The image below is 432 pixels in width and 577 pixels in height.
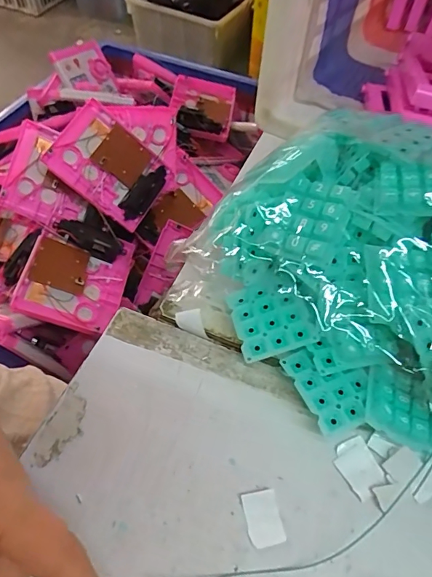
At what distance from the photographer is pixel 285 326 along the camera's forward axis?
292mm

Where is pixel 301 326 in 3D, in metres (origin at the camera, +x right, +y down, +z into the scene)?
(0.057, 0.025, 0.288)

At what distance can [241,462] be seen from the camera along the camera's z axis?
0.899ft

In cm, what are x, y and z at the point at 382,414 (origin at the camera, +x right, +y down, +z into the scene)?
(10.3, 7.8, 26.8)

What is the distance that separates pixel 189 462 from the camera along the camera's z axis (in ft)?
0.90

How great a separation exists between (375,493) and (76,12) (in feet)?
7.91

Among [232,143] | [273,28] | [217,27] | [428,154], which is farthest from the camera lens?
[217,27]

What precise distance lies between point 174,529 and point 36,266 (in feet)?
1.47

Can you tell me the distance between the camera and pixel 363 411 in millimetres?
274

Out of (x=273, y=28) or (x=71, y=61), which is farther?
(x=71, y=61)

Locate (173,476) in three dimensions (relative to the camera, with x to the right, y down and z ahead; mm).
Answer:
(-26, 117, 269)

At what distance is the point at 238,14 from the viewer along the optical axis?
1571mm

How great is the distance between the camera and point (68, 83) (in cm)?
97.6

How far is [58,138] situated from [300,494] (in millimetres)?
576

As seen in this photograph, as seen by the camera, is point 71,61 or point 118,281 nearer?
point 118,281

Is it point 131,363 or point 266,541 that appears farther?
point 131,363

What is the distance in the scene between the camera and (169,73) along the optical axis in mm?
1019

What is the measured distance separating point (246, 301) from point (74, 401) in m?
0.14

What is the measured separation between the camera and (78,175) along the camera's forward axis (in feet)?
2.05

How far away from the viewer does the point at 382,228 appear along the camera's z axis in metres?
0.28

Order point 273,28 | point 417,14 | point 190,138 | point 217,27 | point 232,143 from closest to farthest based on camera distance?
point 273,28 < point 417,14 < point 190,138 < point 232,143 < point 217,27

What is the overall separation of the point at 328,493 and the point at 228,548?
0.07m

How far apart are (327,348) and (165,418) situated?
4.65 inches
